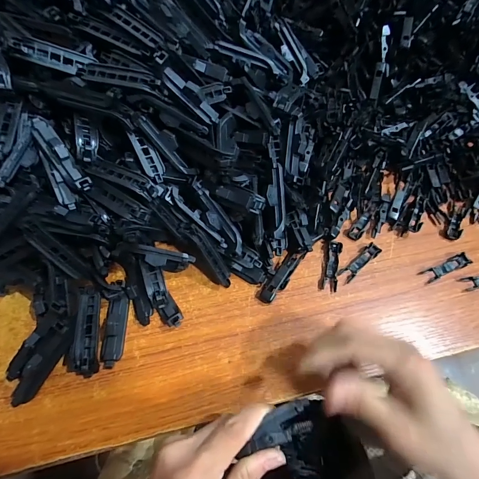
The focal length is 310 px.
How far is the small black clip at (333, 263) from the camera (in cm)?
31.6
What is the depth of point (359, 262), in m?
0.32
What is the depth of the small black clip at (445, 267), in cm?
31.7
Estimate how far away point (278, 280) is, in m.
0.30
